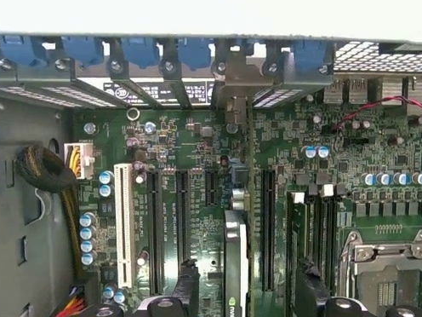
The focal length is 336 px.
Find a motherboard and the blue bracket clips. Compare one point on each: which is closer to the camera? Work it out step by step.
Motherboard: pixel (198, 159), depth ≈ 24.2 cm
Blue bracket clips: pixel (138, 50), depth ≈ 11.7 cm
Comparison: 11.7 < 24.2
Answer: blue bracket clips
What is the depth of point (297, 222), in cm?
23.5
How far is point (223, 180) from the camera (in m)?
0.244
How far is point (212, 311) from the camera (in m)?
0.252
